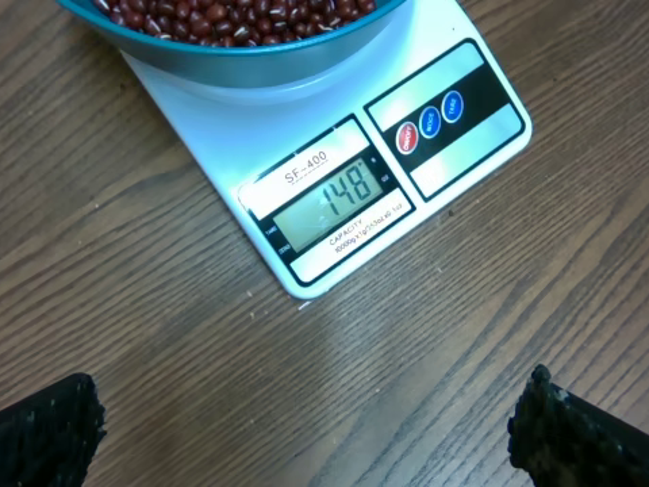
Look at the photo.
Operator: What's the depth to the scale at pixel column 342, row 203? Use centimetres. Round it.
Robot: It's roughly 21 centimetres from the lens.
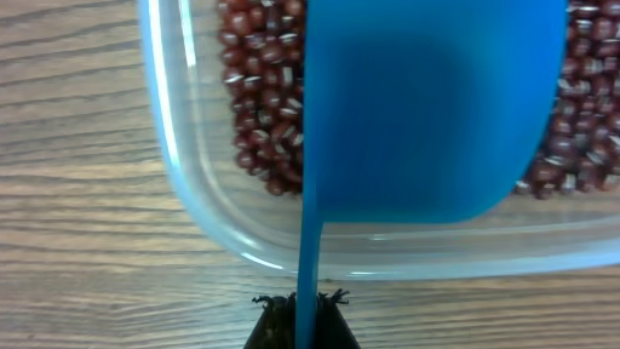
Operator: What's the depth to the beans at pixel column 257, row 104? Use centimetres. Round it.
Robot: It's roughly 16 centimetres from the lens.
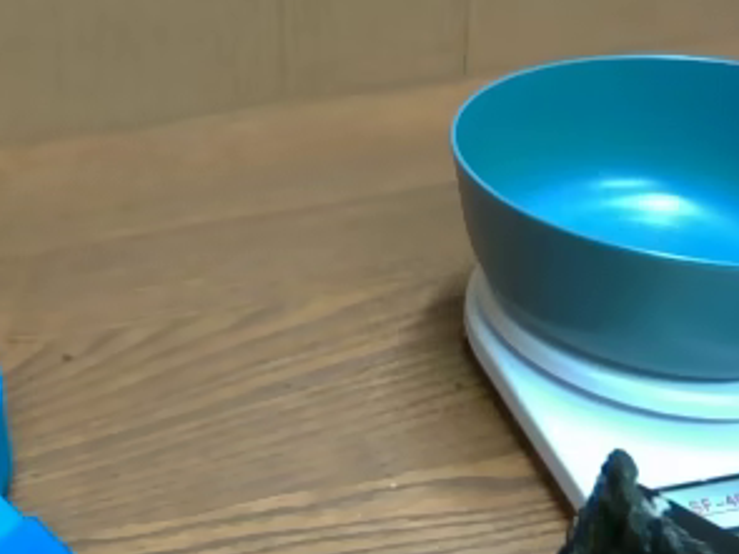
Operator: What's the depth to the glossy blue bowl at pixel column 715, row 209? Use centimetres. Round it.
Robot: It's roughly 39 centimetres from the lens.
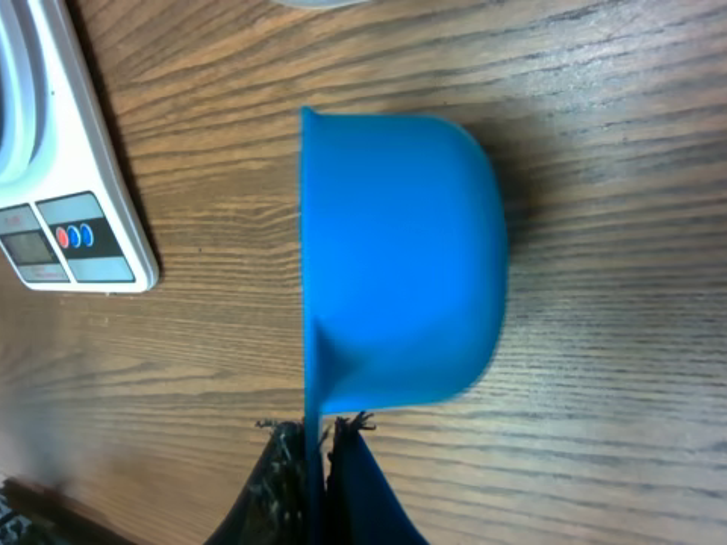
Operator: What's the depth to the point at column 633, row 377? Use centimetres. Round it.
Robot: It's roughly 17 centimetres from the lens.
